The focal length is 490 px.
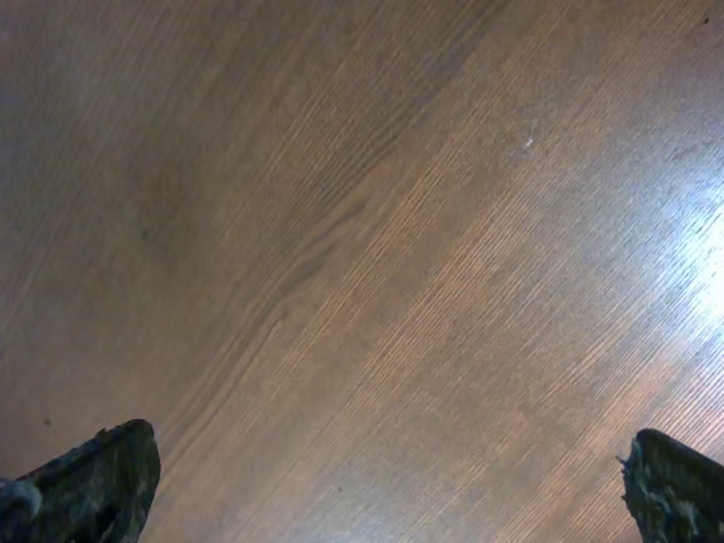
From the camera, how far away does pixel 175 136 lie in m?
0.35

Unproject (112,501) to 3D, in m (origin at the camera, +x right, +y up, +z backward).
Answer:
(-0.041, -0.038, -0.083)

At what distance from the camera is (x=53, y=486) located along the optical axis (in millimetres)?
70

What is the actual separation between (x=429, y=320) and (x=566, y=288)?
0.312 ft

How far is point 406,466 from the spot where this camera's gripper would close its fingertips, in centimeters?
29.1

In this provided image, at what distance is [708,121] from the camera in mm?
285

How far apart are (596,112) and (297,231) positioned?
0.693ft

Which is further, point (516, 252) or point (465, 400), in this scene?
point (465, 400)

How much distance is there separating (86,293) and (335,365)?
7.90 inches

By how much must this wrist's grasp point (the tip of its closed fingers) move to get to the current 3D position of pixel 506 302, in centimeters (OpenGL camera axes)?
(9.2, 1.4, -23.3)

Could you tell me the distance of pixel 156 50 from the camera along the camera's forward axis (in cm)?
34.6

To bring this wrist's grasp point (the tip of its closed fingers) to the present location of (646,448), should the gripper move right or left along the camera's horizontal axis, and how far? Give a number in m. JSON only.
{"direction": "right", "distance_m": 0.045}

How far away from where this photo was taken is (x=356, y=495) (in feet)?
1.23

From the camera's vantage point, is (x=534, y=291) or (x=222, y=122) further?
(x=222, y=122)

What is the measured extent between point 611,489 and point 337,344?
22.2 cm

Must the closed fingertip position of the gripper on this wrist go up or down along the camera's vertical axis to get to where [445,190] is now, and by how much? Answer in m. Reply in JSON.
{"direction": "up", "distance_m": 0.089}

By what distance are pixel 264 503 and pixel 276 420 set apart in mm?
72

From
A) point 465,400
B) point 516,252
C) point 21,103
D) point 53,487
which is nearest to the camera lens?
point 53,487

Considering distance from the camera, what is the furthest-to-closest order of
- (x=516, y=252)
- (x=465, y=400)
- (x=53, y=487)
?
(x=465, y=400)
(x=516, y=252)
(x=53, y=487)

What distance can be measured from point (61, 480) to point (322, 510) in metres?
0.35

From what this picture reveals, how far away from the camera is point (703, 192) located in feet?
0.96

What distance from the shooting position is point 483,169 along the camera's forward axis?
1.037 feet

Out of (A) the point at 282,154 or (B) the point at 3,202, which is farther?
(B) the point at 3,202

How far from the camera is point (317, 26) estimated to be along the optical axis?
0.32 meters

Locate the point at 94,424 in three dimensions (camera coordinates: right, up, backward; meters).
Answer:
(-0.215, -0.124, -0.408)

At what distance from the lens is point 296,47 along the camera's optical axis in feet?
1.07

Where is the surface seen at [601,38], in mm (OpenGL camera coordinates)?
(147, 144, -289)
